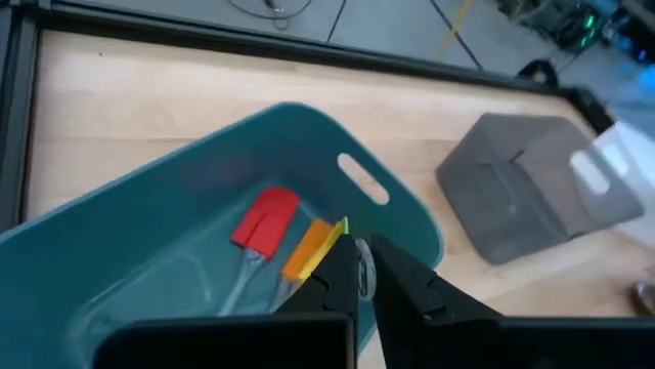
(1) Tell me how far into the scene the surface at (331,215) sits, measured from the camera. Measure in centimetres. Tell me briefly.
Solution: Maybe 27.0 centimeters.
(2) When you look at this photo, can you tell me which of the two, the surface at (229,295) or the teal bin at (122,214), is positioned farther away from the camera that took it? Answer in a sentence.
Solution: The farther one is the surface at (229,295).
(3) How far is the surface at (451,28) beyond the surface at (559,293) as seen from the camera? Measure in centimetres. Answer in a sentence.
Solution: It's 242.2 centimeters deeper.
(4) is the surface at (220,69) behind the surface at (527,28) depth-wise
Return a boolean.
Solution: false
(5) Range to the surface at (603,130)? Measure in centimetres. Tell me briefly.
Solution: 63.8 centimeters.
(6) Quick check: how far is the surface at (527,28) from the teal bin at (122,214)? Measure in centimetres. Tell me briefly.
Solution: About 449.3 centimeters, straight-line.
